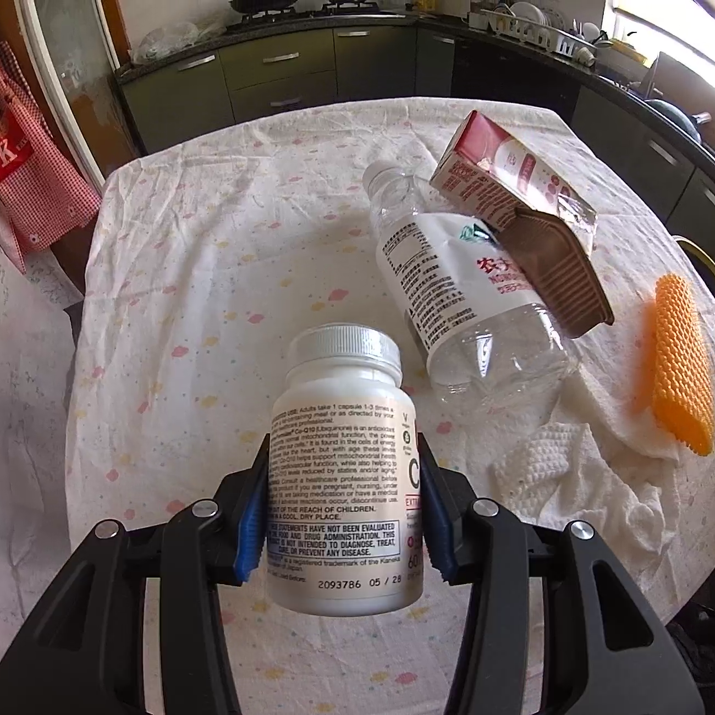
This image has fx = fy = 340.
Which sits further from the lens, the carton or the brown tray?
(A) the carton
(B) the brown tray
Answer:
(A)
Estimate the distance between the camera and the white pill bottle.
(A) 8.2 centimetres
(B) 5.2 centimetres
Answer:
(A)
I'm curious how wide the white pill bottle is.
(A) 8.6 centimetres
(B) 17.3 centimetres
(C) 35.0 centimetres
(D) 4.3 centimetres
Answer:
(D)
Guess how far the table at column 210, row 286 is from the lens.
(A) 12.3 centimetres
(B) 4.4 centimetres
(C) 20.5 centimetres
(D) 7.4 centimetres
Answer:
(C)
